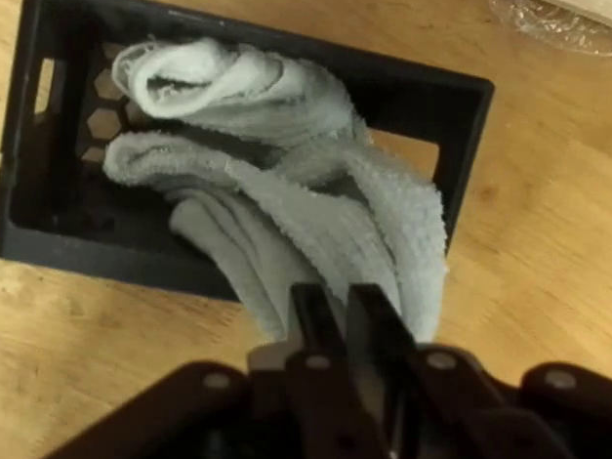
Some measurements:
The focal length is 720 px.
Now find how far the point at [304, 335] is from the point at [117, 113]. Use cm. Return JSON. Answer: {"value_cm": 19.4}
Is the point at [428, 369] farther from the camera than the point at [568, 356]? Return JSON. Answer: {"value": false}
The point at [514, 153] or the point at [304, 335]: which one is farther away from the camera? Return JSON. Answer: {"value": "point at [514, 153]"}
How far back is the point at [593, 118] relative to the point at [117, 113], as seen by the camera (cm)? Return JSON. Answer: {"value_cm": 6.5}
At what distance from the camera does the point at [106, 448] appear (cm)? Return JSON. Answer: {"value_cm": 9.9}
